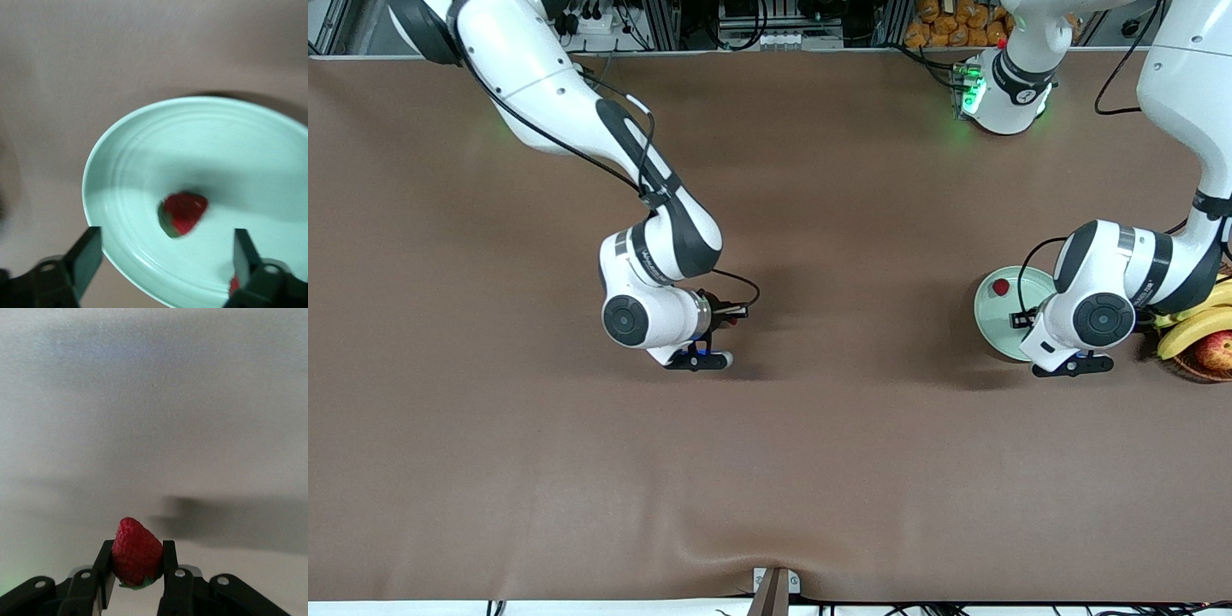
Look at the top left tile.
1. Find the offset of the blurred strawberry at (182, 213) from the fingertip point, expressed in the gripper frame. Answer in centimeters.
Go 0.9 cm right, 1.3 cm up and 2.3 cm forward.
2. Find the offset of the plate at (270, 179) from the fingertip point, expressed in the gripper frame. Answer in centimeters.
Go 6.9 cm right, 3.9 cm up and 1.8 cm forward.
